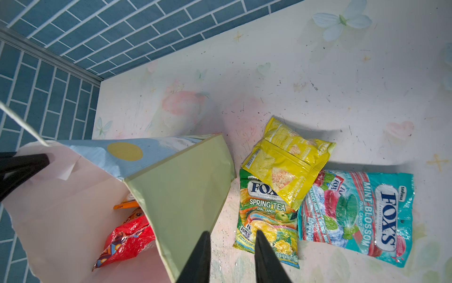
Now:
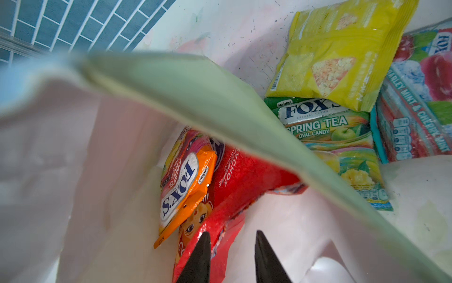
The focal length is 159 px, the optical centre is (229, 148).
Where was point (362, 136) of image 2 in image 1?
[291, 220]
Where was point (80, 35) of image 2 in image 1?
[84, 45]
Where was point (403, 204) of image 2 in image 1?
[306, 264]
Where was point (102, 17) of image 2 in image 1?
[112, 38]
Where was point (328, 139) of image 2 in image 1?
[273, 217]
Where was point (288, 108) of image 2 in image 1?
[254, 184]
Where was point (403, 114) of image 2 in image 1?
[312, 216]
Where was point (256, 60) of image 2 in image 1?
[240, 135]
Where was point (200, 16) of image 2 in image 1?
[203, 75]
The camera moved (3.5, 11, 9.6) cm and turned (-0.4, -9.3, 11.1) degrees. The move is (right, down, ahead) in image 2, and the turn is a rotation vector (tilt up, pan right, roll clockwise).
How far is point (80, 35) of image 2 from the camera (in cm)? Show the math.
Match in image 1: (84, 45)
Lens distortion: small, but non-square pixels can throw off triangulation
Depth ≈ 54.3 cm
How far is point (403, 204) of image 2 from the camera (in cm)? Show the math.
Match in image 1: (306, 264)
Lens distortion: small, but non-square pixels can throw off triangulation
Depth ≈ 17.8 cm
